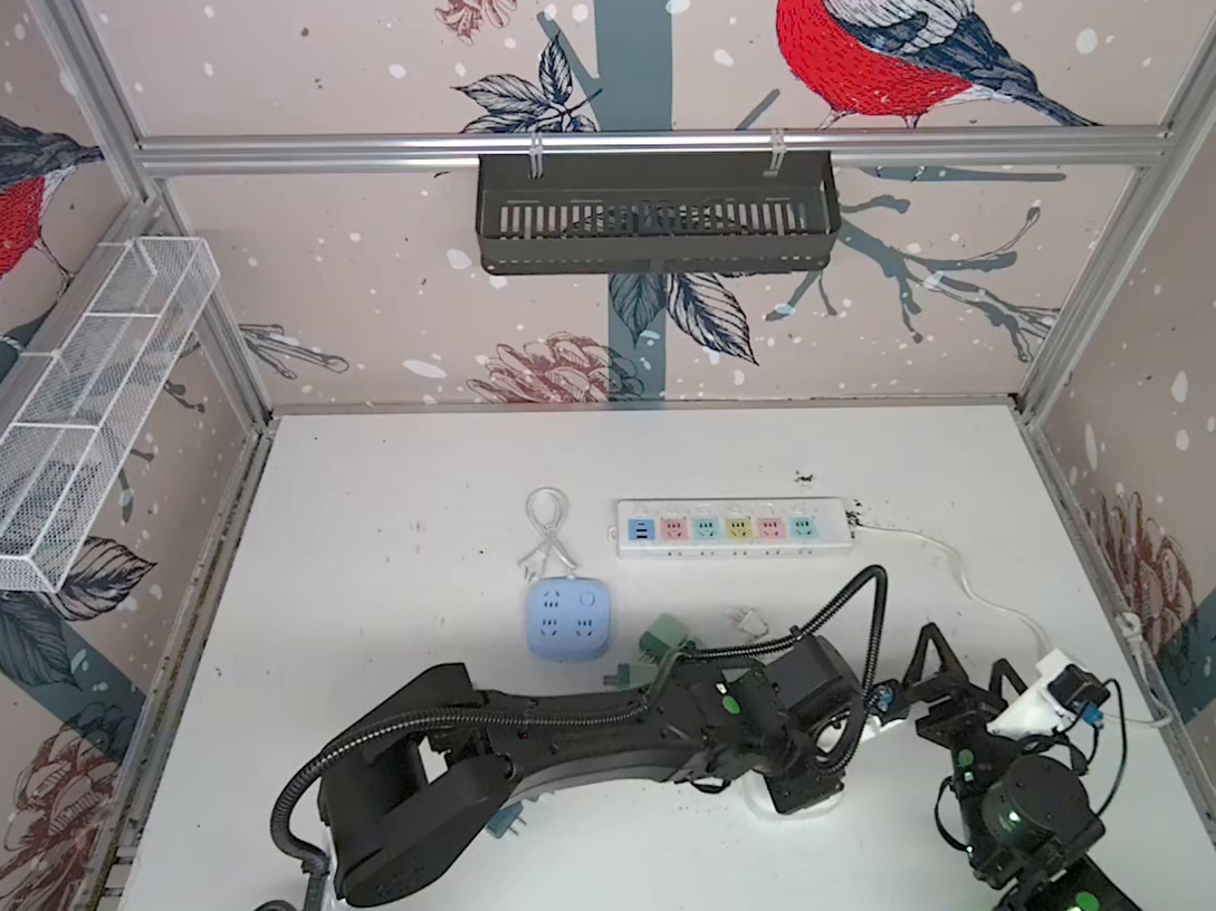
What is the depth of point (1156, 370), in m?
0.975
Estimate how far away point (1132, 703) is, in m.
0.936
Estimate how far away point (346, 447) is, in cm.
120.8
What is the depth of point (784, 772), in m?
0.708
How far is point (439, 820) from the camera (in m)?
0.450
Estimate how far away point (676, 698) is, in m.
0.600
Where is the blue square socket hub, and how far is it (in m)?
(567, 616), 0.982 m
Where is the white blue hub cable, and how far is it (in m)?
(546, 506), 1.113 m
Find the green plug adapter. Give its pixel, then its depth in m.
(668, 632), 0.984 m
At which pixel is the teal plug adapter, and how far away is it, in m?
(499, 825), 0.828 m
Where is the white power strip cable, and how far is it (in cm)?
(985, 603), 101.0 cm
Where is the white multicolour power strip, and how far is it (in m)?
(644, 527), 1.054 m
